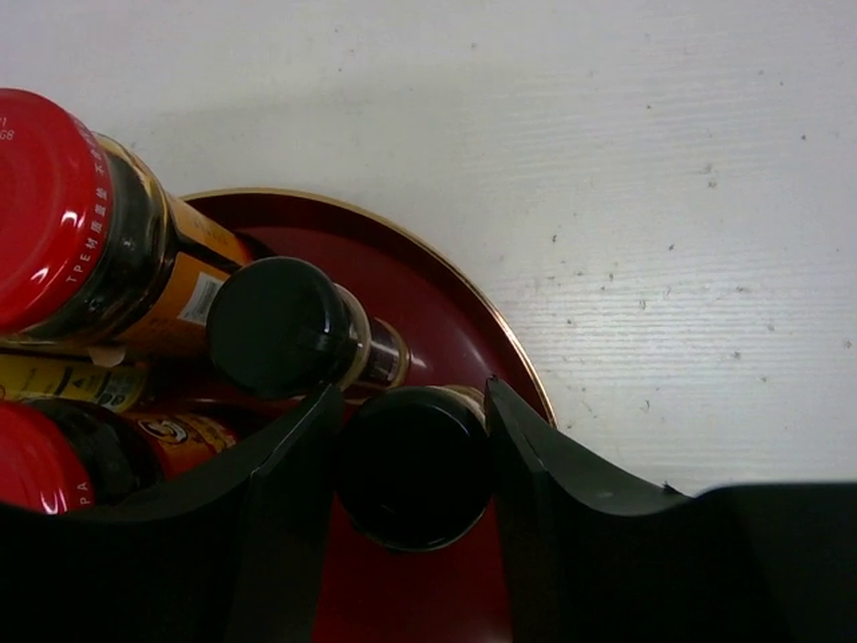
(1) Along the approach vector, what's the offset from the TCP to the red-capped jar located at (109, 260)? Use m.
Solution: Around 0.020 m forward.
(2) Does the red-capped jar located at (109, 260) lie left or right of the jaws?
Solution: I'd say left.
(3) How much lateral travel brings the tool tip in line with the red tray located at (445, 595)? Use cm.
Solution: Something like 1.1 cm right.
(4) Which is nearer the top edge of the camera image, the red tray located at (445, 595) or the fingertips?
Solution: The fingertips are nearer the top of the camera image than the red tray located at (445, 595).
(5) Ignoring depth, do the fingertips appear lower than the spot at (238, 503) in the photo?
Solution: No.
